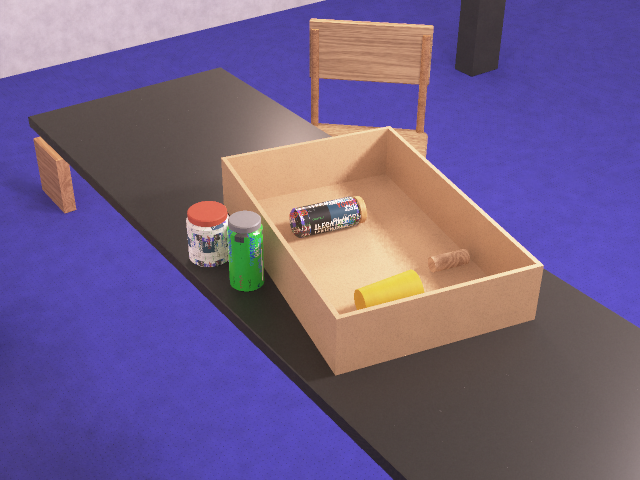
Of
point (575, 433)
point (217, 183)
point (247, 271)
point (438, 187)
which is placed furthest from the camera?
point (217, 183)

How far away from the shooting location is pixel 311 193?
6.752ft

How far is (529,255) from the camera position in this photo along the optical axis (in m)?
1.648

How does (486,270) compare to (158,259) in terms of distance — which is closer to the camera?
(486,270)

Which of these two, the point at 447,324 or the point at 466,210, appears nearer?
the point at 447,324

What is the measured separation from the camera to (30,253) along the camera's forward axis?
11.292 feet

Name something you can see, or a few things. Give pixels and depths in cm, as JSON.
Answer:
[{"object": "jar", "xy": [207, 234], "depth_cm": 176.8}]

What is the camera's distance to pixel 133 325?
3.086m

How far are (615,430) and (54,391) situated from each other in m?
1.875

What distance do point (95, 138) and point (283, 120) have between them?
47.5cm

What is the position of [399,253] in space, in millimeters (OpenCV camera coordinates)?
(161, 27, 1860)

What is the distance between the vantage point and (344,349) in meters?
1.531

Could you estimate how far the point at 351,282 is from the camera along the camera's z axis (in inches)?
69.85

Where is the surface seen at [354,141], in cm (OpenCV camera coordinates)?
(7.7, -22.0, 205.4)

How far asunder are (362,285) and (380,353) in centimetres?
22.4

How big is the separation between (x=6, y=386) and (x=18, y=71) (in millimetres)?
2498

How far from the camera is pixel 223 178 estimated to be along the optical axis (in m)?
1.968

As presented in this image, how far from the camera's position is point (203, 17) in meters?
5.391
